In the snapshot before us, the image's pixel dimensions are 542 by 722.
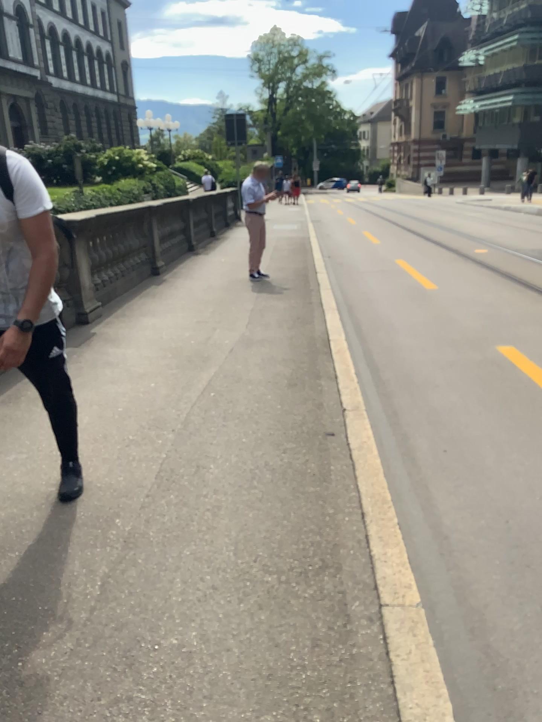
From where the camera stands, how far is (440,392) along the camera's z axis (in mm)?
4203

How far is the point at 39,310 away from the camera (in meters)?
2.37

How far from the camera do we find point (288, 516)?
2588 millimetres

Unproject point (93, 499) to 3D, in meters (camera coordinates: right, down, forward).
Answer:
(-0.81, 0.67, 2.72)

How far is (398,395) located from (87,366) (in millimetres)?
2355

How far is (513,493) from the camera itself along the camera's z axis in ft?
9.48

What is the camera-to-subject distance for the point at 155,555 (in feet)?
7.62

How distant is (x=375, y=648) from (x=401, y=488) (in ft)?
3.91

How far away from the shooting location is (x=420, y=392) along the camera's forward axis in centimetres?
423

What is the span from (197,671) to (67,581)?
67 cm

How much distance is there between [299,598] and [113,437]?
166 cm

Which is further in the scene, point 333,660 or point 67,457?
point 67,457

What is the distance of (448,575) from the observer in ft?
7.63

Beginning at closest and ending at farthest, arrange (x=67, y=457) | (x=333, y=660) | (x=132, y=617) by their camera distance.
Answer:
1. (x=333, y=660)
2. (x=132, y=617)
3. (x=67, y=457)

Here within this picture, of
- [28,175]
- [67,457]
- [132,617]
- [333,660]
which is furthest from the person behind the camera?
[67,457]

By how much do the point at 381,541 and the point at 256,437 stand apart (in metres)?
1.12

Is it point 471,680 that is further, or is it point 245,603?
point 245,603

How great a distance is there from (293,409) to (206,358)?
4.04ft

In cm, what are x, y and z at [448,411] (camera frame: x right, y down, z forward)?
(117, 38, 387)

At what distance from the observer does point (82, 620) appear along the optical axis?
1988 millimetres

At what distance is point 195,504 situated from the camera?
2.68m

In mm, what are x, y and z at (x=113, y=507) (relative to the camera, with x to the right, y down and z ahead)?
(-700, 690, 2654)

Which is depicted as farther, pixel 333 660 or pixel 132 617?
pixel 132 617
